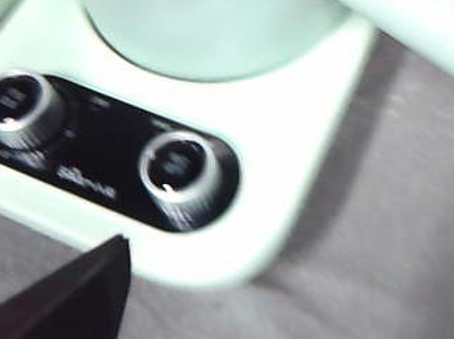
(1) Horizontal centring check: should the knob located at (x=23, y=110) move left or right, with the camera held still?
Solution: right
(2) After the gripper moves 3 inches in its pointing direction, are the fingertips beyond the point level with the knob?
Solution: no
